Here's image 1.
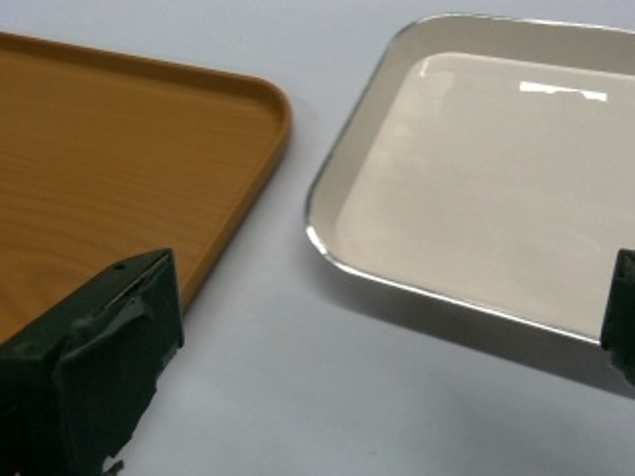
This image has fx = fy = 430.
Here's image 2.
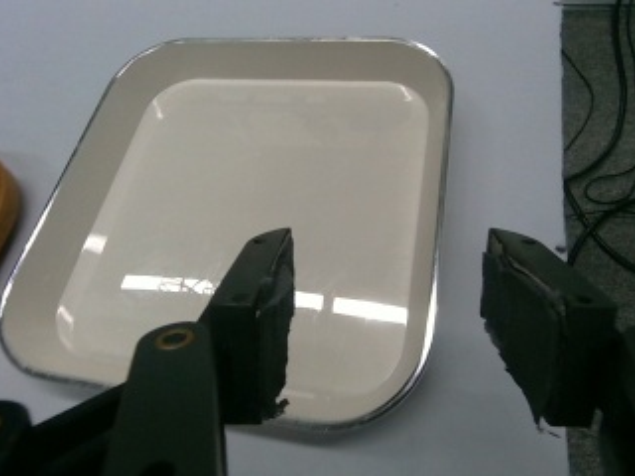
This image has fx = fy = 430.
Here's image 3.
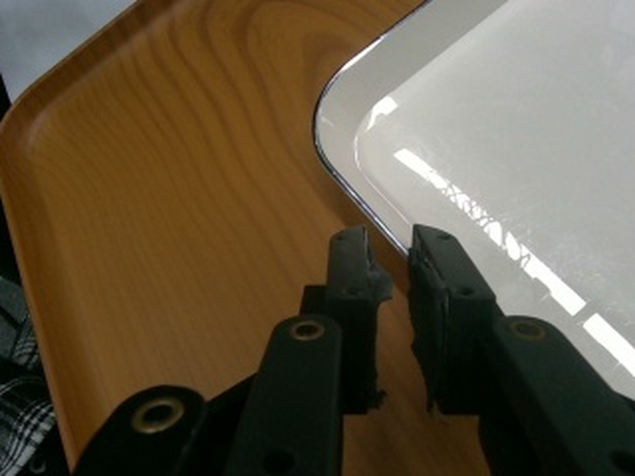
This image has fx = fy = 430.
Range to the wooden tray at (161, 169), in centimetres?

18.6 cm, roughly.

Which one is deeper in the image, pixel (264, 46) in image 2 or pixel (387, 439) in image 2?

Pixel (264, 46) in image 2 is more distant.

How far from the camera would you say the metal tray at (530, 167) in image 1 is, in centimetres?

Estimated at 17.1 cm.

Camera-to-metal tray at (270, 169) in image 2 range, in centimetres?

18.4 cm or so.

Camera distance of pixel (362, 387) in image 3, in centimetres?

Its depth is about 7.5 cm.

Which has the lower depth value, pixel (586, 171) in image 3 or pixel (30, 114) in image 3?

Pixel (586, 171) in image 3 is the nearer one.

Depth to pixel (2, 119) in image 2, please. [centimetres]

The depth is 23.3 cm.

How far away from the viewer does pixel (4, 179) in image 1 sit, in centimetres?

It's about 22.0 cm away.

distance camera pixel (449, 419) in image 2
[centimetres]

It's about 13.1 cm away.

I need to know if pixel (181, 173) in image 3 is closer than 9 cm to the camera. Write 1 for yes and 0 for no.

0

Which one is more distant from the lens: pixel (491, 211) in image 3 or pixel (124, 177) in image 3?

I'd go with pixel (124, 177) in image 3.

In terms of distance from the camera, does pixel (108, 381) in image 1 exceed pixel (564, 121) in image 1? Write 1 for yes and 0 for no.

0

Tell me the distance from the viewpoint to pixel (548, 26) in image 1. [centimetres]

18.9 cm or so.

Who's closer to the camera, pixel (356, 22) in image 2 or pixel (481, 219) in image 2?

Pixel (481, 219) in image 2 is nearer the lens.

